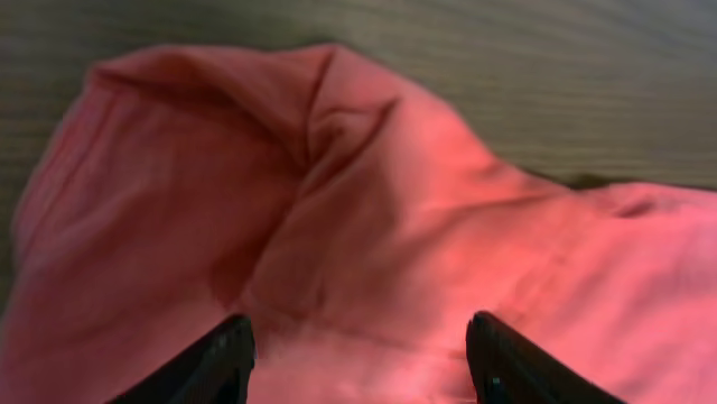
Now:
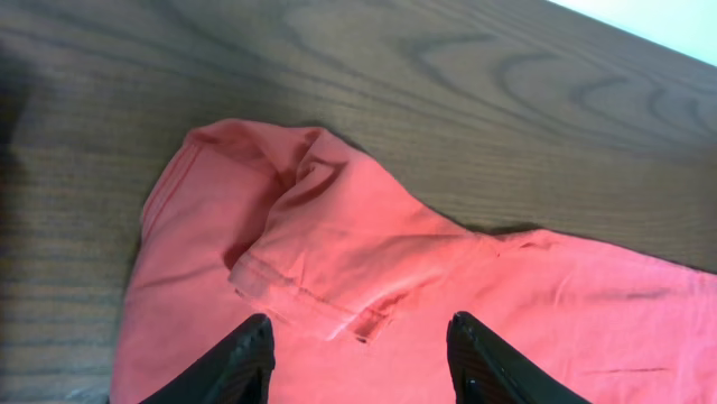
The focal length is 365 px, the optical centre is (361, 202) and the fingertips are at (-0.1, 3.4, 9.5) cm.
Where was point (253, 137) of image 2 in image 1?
[209, 74]
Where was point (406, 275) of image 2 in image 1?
[479, 271]
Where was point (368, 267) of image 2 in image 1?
[421, 267]
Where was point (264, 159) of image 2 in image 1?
[238, 111]
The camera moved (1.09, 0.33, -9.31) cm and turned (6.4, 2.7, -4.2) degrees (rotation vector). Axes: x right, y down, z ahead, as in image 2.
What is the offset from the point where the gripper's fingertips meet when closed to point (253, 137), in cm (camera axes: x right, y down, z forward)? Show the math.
Match in image 1: (209, 74)
Lens distortion: small
Corrected for the turn = (209, 74) rotated by (-6.4, -2.7, 4.2) degrees = (202, 105)
Disparity in x = 202 - 253 = -51 px
Pixels from centre = 202 - 361 = -159 px
Depth = (focal length * move right - pixels from centre * move ahead) / disparity = (365 * 1.09 - (-159) * (-9.31)) / (-51) = (397.85 - 1480.29) / (-51) = -1082.44 / (-51) = 21.2 cm
Right of the camera = (x - centre x) * depth / focal length = (253 - 361) * 21.2 / 365 = -6.3 cm
Down from the camera = (y - centre y) * depth / focal length = (137 - 202) * 21.2 / 365 = -3.8 cm
Offset = (right, down, depth) - fingertips = (-6.3, -3.8, 21.2) - (-0.1, 3.4, 9.5) = (-6.2, -7.2, 11.7) cm
Between the fingers? no
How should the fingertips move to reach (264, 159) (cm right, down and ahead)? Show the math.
Match in image 1: (238, 111)
Lens distortion: small
Corrected for the turn = (238, 111) rotated by (-6.4, -2.7, 4.2) degrees = (227, 143)
Disparity in x = 227 - 264 = -37 px
Pixels from centre = 227 - 361 = -134 px
Depth = (focal length * move right - pixels from centre * move ahead) / disparity = (365 * 1.09 - (-134) * (-9.31)) / (-37) = (397.85 - 1247.54) / (-37) = -849.69 / (-37) = 23.0 cm
Right of the camera = (x - centre x) * depth / focal length = (264 - 361) * 23.0 / 365 = -6.1 cm
Down from the camera = (y - centre y) * depth / focal length = (159 - 202) * 23.0 / 365 = -2.7 cm
Offset = (right, down, depth) - fingertips = (-6.1, -2.7, 23.0) - (-0.1, 3.4, 9.5) = (-6.0, -6.1, 13.5) cm
Between the fingers? no
